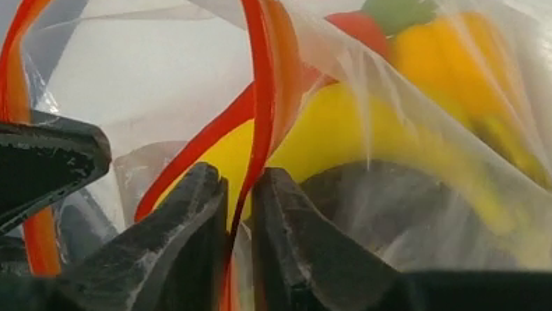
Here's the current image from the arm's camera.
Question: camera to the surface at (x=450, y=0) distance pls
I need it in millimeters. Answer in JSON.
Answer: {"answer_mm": 354}

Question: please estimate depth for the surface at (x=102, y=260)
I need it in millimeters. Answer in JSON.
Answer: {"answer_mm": 84}

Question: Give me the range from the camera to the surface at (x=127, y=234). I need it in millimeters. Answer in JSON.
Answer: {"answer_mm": 95}

